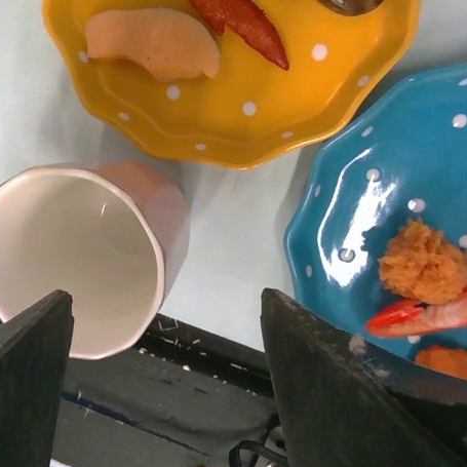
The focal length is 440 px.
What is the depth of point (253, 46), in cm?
23.3
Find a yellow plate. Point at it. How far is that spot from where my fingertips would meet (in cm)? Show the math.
Where the fingertips would meet: at (166, 299), depth ≈ 14.9 cm
Yellow plate: at (229, 120), depth ≈ 25.0 cm
Forward = object depth - fingertip depth = 25.0 - 14.9 = 10.1 cm
Right of the fingertips ≈ 3.5 cm
Down from the fingertips ≈ -9.0 cm
Straight-line distance = √(forward² + right² + down²) = √(10.1² + 3.5² + (-9.0)²) = 14.0 cm
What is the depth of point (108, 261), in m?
0.263
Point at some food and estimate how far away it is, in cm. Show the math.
Pixel: (159, 38)
Opposite edges: (87, 45), (217, 45)
Span in pixels = 217 - 87 = 130 px
Actual span ≈ 7.4 cm
Distance from the camera = focal length × actual span / span in pixels = 440 × 7.4 / 130 = 25.0 cm
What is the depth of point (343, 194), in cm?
24.5
